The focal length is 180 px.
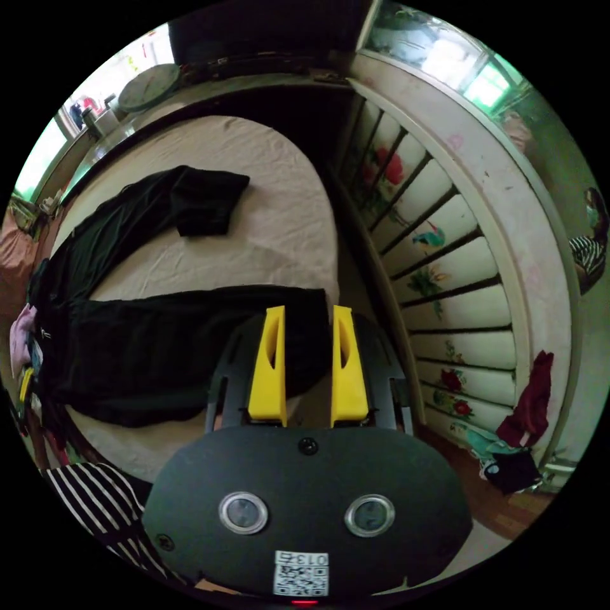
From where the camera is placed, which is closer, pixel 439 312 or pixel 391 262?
pixel 439 312

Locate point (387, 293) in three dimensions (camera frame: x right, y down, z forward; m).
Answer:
(0.401, -0.081, 0.818)

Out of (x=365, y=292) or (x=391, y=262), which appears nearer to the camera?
(x=391, y=262)

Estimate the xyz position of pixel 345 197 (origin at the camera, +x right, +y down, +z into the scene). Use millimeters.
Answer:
(218, -615, 852)

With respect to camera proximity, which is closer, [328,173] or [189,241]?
[189,241]

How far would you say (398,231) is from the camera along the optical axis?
613mm

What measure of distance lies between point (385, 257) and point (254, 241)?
2.238 ft

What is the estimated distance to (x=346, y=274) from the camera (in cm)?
109.9

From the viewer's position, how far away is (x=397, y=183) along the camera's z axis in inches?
19.82

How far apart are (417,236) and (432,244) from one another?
0.069 metres

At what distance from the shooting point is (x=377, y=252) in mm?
806

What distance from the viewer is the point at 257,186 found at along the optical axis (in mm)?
292

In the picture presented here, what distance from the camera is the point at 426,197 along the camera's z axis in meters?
0.423

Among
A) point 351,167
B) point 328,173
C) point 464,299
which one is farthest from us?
point 328,173

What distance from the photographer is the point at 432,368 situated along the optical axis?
25.06 inches

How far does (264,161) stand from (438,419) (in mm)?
1192

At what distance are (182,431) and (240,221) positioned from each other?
38.7cm

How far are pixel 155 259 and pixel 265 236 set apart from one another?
0.719 feet

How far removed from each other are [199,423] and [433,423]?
1036mm

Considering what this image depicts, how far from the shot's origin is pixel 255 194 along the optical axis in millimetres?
289

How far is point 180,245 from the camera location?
263mm

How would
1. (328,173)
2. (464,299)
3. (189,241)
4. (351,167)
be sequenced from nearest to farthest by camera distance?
(189,241), (464,299), (351,167), (328,173)

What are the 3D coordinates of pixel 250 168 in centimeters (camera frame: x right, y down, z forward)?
(-11.9, -30.2, 29.7)
